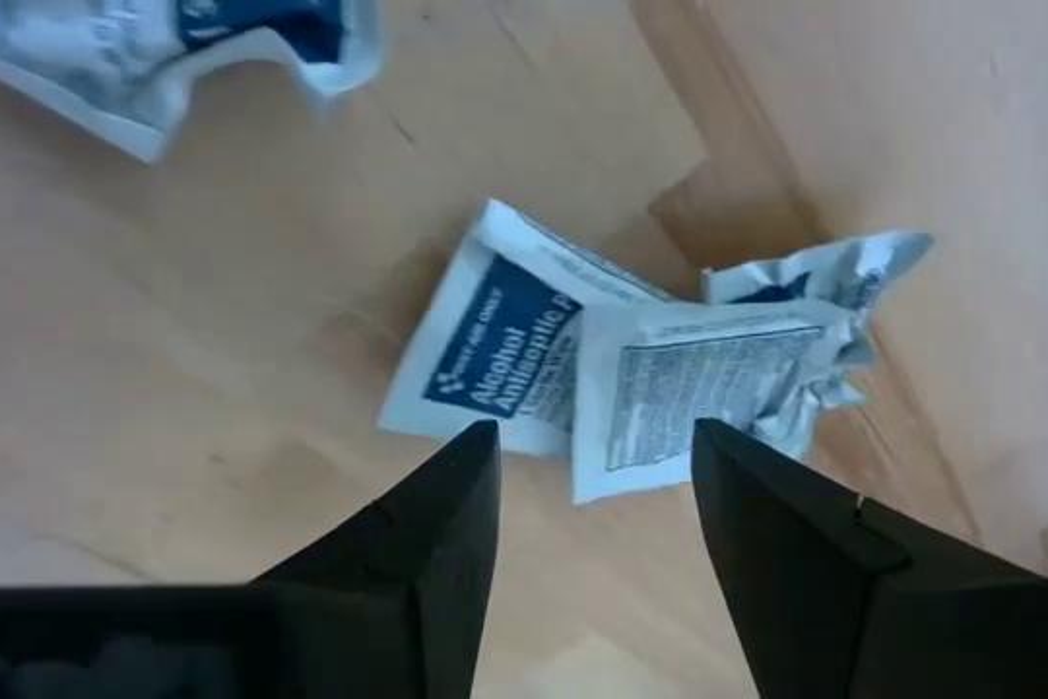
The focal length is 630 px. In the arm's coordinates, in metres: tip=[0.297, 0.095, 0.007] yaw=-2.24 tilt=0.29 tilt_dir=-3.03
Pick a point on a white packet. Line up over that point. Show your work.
White packet: at (103, 59)
Spot straight below the gripper: (596, 417)
Offset right in the image ≈ -0.062 m
Offset up in the image ≈ 0.063 m
Image right, in the arm's axes = (cos(yaw), sin(yaw)) = (cos(-2.24), sin(-2.24)) = (-0.620, -0.784)
Image up, in the arm's axes = (-sin(yaw), cos(yaw)) = (0.784, -0.620)
Move = offset right × image right + offset up × image up = -0.062 × (-0.620, -0.784) + 0.063 × (0.784, -0.620) = (0.088, 0.010) m
New position = tip + move = (0.297, 0.095) + (0.088, 0.010) = (0.385, 0.105) m
Length of the move = √(0.088² + 0.010²) = 0.089 m
Already lined up (within 0.02 m)? 0.089 ≥ 0.02, so no
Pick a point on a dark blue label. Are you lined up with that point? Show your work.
Dark blue label: at (519, 313)
Spot straight below the gripper: (596, 417)
Offset right in the image ≈ -0.013 m
Offset up in the image ≈ 0.021 m
Image right, in the arm's axes = (cos(yaw), sin(yaw)) = (cos(-2.24), sin(-2.24)) = (-0.620, -0.784)
Image up, in the arm's axes = (-sin(yaw), cos(yaw)) = (0.784, -0.620)
Move = offset right × image right + offset up × image up = -0.013 × (-0.620, -0.784) + 0.021 × (0.784, -0.620) = (0.025, -0.003) m
New position = tip + move = (0.297, 0.095) + (0.025, -0.003) = (0.322, 0.092) m
Length of the move = √(0.025² + (-0.003)²) = 0.025 m
Lined up (within 0.02 m)? 0.025 ≥ 0.02, so no
